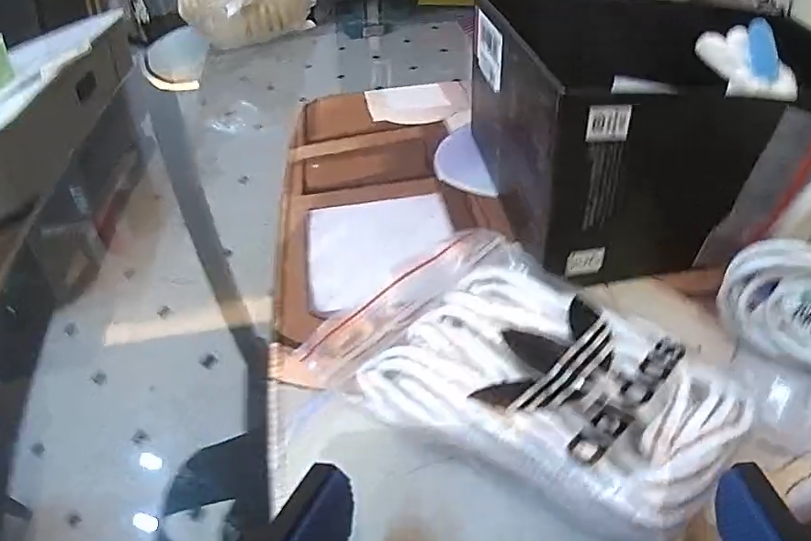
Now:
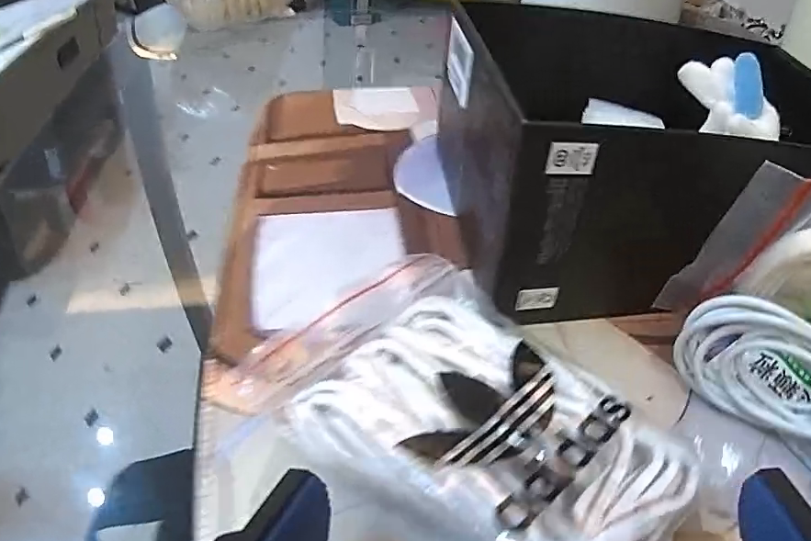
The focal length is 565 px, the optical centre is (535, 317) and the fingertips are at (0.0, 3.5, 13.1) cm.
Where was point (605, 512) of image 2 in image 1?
[670, 442]
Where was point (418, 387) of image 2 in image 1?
[481, 345]
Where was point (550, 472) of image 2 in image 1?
[614, 410]
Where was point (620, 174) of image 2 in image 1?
[652, 139]
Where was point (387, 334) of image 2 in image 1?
[447, 301]
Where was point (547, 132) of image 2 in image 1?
[584, 101]
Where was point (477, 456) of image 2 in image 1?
[544, 401]
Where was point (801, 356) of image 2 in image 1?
out of view
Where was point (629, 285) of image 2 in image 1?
[670, 243]
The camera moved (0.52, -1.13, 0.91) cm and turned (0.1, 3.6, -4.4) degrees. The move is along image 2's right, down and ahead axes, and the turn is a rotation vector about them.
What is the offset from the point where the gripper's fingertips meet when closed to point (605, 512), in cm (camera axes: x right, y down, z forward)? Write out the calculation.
Same point in image 1: (670, 442)
Lens distortion: small
Corrected for the turn = (670, 442) rotated by (-0.1, -3.6, 4.4) degrees = (623, 450)
Disparity in y = 450 - 512 = -62 px
Pixels from centre = 450 - 317 = 133 px
Depth = (focal length × move down - pixels from centre × move ahead) / disparity = (565 × (-1.13) - 133 × 0.91) / (-62) = (-638.45 - 121.03) / (-62) = -759.48 / (-62) = 12.2 cm
Right of the camera ≈ 1.6 cm
Down from the camera ≈ 4.4 cm
Offset = (right, down, depth) - fingertips = (1.6, 4.4, 12.2) - (0.0, 3.5, 13.1) = (1.6, 0.9, -0.9) cm
Is that point where the fingertips would close? yes
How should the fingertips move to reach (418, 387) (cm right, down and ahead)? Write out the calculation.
Same point in image 1: (481, 345)
Lens distortion: small
Corrected for the turn = (481, 345) rotated by (-0.1, -3.6, 4.4) degrees = (443, 341)
Disparity in y = 341 - 387 = -46 px
Pixels from centre = 341 - 317 = 24 px
Depth = (focal length × move down - pixels from centre × move ahead) / disparity = (565 × (-1.13) - 24 × 0.91) / (-46) = (-638.45 - 21.84) / (-46) = -660.29 / (-46) = 14.4 cm
Right of the camera = (x - centre x) × depth / focal length = (418 - 535) × 14.4 / 565 = -3.0 cm
Down from the camera = (y - centre y) × depth / focal length = (387 - 317) × 14.4 / 565 = 1.8 cm
Offset = (right, down, depth) - fingertips = (-3.0, 1.8, 14.4) - (0.0, 3.5, 13.1) = (-3.0, -1.7, 1.3) cm
Is that point where the fingertips would close? no
